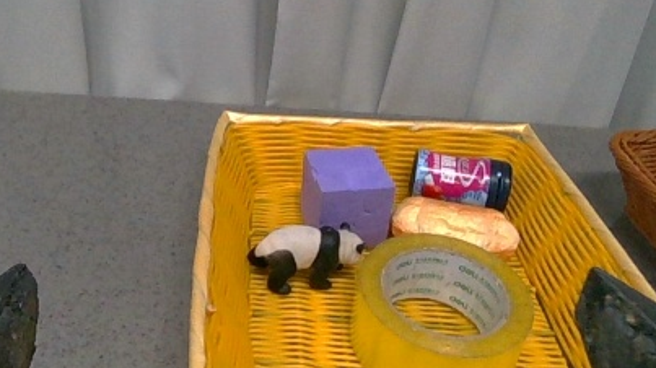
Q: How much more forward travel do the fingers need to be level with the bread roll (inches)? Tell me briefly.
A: 12 inches or so.
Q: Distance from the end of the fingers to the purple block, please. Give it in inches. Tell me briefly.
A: About 15 inches straight-line.
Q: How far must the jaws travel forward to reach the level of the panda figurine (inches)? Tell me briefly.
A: Still 12 inches.
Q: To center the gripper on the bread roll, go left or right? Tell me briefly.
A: For the bread roll, it's right.
